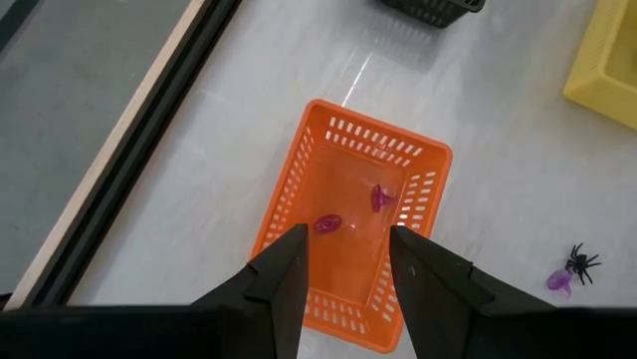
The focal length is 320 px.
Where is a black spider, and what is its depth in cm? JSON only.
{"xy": [580, 263], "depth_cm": 28.5}
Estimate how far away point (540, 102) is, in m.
0.306
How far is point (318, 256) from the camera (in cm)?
27.5
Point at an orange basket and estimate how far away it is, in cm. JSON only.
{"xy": [352, 154], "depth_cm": 28.6}
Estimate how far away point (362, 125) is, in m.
0.242
